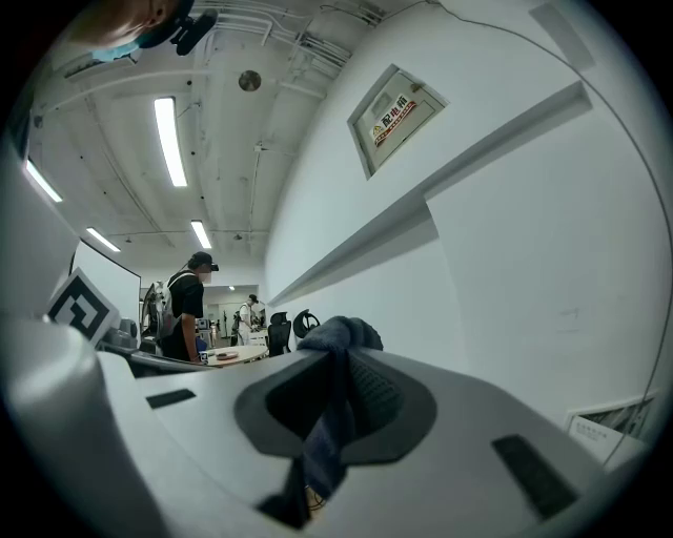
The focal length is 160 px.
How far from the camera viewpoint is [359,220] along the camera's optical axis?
736mm

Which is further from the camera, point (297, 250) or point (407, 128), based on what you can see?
point (297, 250)

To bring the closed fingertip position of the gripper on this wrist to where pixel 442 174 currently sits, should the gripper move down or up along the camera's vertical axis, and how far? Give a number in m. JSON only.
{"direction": "up", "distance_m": 0.347}

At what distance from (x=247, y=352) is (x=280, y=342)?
65.6 cm

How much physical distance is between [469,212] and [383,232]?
1.474 feet

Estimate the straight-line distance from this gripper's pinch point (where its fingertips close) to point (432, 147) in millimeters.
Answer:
608

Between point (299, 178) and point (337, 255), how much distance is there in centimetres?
106.6

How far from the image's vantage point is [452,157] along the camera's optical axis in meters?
0.35

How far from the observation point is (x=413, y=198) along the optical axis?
52.9cm

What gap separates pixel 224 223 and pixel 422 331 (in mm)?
3848

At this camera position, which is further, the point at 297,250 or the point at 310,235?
the point at 297,250

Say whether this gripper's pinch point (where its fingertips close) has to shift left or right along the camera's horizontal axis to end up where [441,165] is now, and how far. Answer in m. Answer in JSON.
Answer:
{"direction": "right", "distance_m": 0.314}

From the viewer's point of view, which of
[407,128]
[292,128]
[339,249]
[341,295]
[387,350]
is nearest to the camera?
[407,128]

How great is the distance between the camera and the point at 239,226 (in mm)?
3143

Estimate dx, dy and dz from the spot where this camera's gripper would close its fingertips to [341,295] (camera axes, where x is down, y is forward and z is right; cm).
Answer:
(15.6, 108.6, 2.3)

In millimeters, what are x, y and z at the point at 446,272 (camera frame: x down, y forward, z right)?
(17, 539, 407)

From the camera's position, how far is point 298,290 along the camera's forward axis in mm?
2097

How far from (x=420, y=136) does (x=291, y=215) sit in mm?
1573

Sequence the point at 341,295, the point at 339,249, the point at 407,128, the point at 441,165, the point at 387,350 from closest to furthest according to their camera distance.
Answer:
the point at 441,165
the point at 407,128
the point at 387,350
the point at 339,249
the point at 341,295

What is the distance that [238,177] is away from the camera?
2.04 meters

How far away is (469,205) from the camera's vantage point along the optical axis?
1.212 ft

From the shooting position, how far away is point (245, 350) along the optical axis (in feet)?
5.29

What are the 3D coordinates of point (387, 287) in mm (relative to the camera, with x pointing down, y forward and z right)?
(100, 803, 251)

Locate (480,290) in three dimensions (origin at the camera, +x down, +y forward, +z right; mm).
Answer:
(63, 358, 394)

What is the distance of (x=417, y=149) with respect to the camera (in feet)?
1.44

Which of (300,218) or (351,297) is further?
(300,218)

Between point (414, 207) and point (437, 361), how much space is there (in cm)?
65.5
